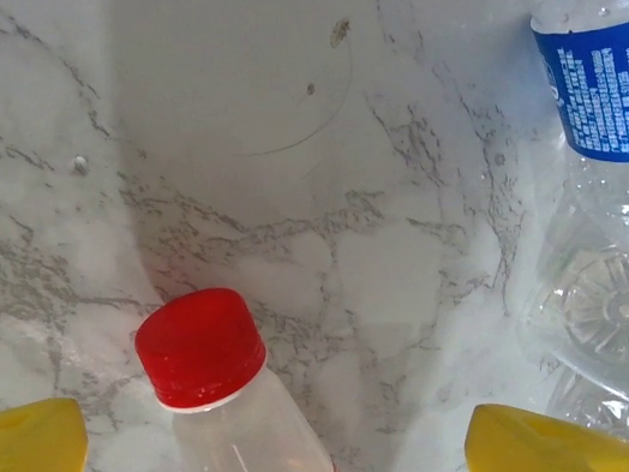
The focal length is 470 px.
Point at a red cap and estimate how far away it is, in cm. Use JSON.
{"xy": [199, 346], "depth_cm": 11.0}
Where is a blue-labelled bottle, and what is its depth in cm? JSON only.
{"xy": [599, 94], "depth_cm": 12.6}
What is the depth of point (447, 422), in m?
0.211
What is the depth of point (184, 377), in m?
0.109
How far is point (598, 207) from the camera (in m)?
0.164
